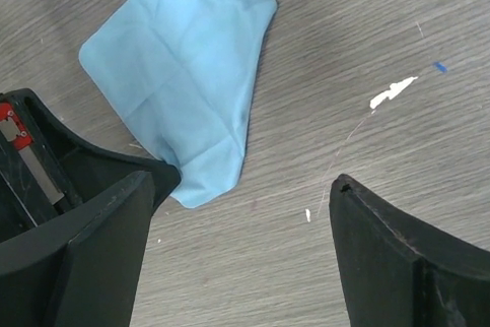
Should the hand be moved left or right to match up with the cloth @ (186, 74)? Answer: Left!
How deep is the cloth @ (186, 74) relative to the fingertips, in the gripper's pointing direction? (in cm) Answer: That'd be 12.1 centimetres.
